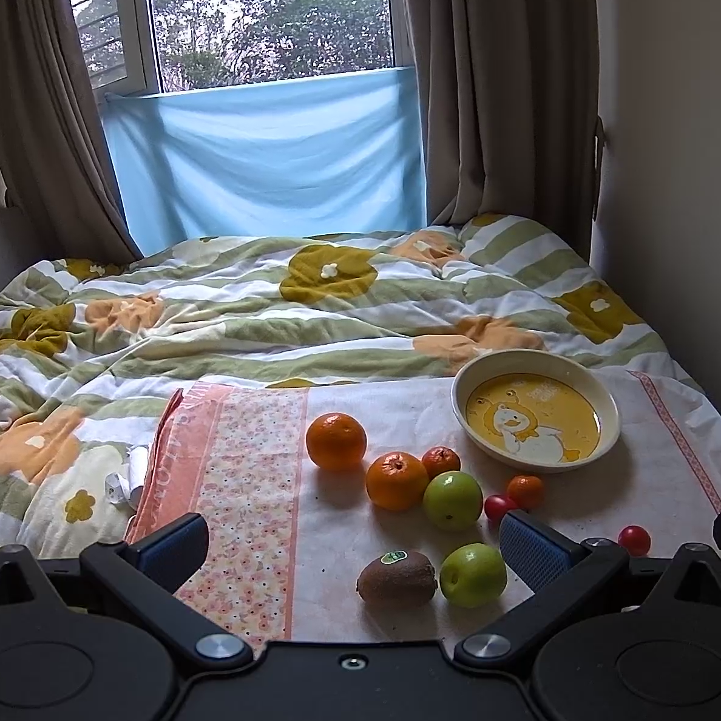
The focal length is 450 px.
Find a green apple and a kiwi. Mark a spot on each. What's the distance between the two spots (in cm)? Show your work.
Green apple: at (473, 575), depth ≈ 32.0 cm
Kiwi: at (397, 576), depth ≈ 33.3 cm
Gap in the image plane ≈ 5.7 cm
Depth gap = 33.3 − 32.0 = 1.3 cm
Distance = √(gap in the image plane² + depth gap²) = √(5.7² + 1.3²) = 5.8 cm
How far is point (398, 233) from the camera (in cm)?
143.7
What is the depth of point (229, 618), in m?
0.350
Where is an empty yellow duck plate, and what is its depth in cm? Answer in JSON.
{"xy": [610, 411], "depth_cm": 46.3}
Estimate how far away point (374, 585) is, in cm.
33.8
